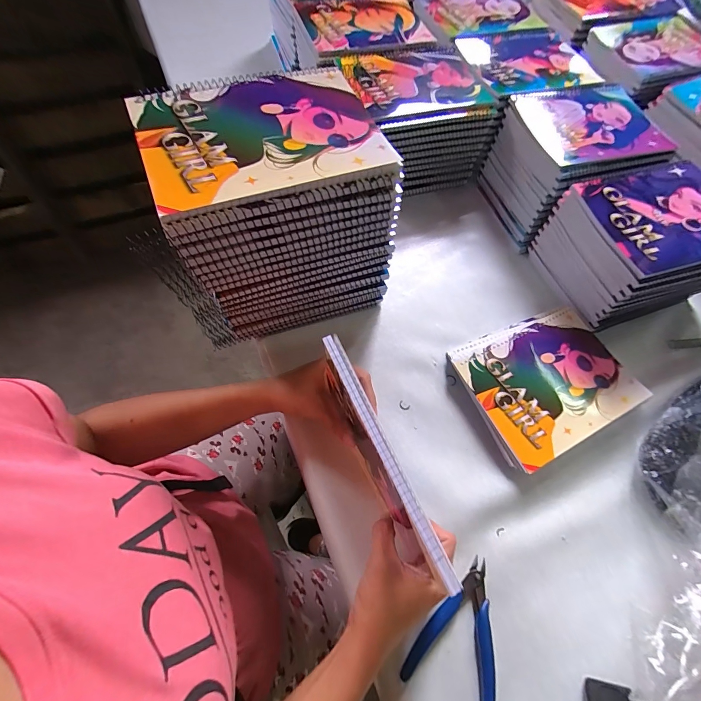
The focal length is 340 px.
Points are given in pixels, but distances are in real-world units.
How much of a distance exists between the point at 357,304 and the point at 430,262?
0.456ft

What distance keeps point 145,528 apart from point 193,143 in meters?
0.30

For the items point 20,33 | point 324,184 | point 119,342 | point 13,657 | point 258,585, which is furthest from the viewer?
point 119,342

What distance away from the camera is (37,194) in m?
1.23

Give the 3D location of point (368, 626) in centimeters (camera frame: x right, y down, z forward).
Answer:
(1.5, 22.1, 26.3)

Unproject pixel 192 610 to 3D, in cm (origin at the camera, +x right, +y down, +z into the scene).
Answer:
(-10.9, 18.0, 23.2)

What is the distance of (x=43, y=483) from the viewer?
0.21 m

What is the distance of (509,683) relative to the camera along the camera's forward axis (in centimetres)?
29.5

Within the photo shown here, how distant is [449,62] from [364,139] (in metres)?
0.37

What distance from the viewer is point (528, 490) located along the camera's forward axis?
36.7 cm

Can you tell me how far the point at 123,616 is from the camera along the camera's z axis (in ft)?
0.65

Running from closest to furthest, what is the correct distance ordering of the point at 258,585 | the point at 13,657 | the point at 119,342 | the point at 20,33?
1. the point at 13,657
2. the point at 258,585
3. the point at 20,33
4. the point at 119,342

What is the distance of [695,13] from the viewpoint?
1.994ft

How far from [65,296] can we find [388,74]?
1395 millimetres

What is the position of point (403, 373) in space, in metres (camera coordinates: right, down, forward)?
(0.069, 0.031, 0.429)

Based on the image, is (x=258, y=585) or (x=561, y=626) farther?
(x=258, y=585)

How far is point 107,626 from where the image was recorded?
188 millimetres

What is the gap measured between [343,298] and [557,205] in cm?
31.5

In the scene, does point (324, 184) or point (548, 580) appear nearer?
point (324, 184)

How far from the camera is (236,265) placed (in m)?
0.31

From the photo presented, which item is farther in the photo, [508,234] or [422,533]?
[508,234]

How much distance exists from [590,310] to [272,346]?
0.41 meters

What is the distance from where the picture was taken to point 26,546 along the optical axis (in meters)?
0.18
